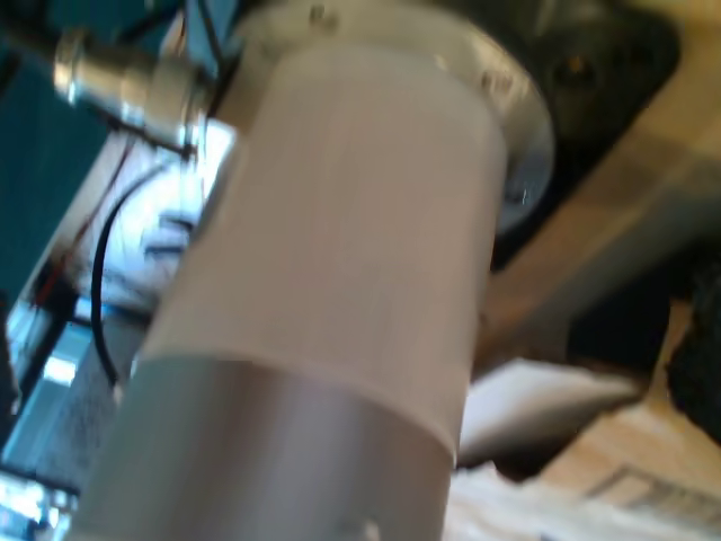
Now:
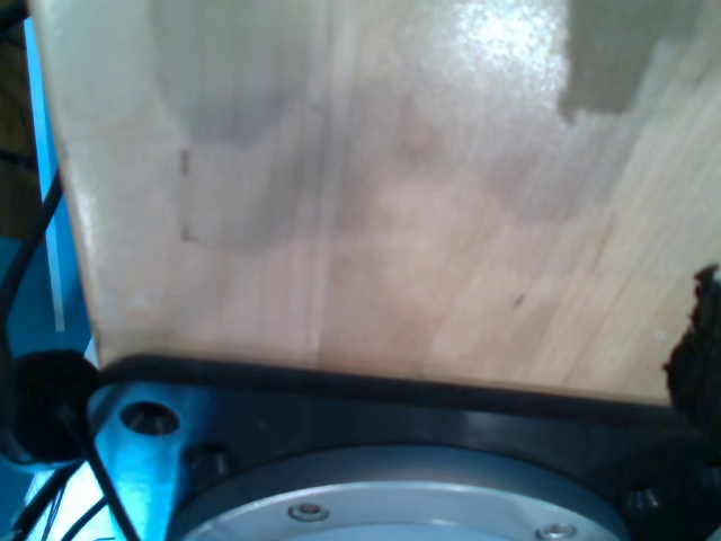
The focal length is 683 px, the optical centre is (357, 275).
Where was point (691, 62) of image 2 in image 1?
out of view
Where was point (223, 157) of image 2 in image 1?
out of view
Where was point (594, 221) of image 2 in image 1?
out of view
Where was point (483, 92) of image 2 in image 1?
out of view
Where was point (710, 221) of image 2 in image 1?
out of view
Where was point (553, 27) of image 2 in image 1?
out of view
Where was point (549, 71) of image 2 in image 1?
out of view
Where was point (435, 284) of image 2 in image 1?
out of view
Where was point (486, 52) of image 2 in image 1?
out of view
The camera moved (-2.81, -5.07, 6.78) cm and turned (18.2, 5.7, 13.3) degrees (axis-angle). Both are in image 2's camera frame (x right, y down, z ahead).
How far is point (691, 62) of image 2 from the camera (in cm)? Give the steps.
In image 1: out of view, so can't triangulate
Depth ≈ 9.3 cm
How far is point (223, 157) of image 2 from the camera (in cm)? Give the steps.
In image 1: out of view, so can't triangulate
Depth ≈ 10.4 cm
